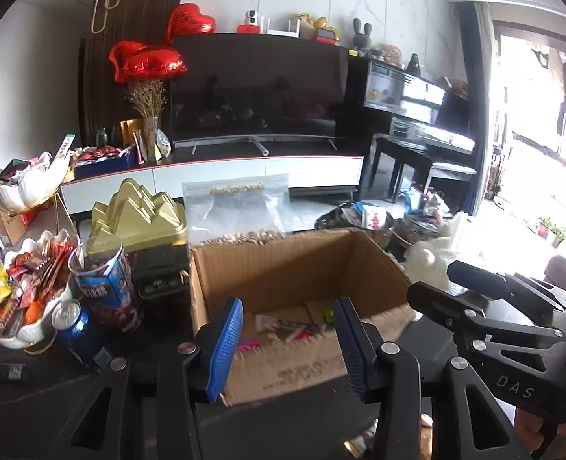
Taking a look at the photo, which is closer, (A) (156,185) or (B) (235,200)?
(B) (235,200)

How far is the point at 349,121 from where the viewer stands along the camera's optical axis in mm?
1637

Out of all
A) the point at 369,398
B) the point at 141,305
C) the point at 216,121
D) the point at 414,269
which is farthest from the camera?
the point at 216,121

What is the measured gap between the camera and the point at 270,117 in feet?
4.89

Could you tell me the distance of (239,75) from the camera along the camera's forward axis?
126.8 centimetres

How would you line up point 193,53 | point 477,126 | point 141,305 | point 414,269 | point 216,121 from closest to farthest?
point 141,305, point 414,269, point 193,53, point 216,121, point 477,126

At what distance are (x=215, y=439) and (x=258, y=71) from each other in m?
1.66

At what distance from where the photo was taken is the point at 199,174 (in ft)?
4.12

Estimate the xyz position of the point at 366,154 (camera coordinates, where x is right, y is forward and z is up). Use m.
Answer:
(0.568, 1.530, 0.520)

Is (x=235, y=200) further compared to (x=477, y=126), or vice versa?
(x=477, y=126)

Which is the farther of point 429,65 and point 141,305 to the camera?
point 429,65

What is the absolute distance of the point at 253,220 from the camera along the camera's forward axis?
47.8 centimetres

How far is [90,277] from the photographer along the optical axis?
0.785 feet

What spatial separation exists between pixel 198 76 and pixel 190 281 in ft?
4.74

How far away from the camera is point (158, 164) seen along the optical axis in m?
1.19

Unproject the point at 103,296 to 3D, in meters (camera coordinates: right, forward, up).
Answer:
(-0.251, 0.260, -0.089)

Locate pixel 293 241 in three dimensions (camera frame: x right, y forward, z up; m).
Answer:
(0.014, 0.314, -0.015)

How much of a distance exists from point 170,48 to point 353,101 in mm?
1270

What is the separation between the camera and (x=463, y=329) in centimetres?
8.8

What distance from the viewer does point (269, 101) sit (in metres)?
1.43

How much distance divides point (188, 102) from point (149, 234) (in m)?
1.24

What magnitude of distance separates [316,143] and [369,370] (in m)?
1.76

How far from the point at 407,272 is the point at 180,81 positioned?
1.51m
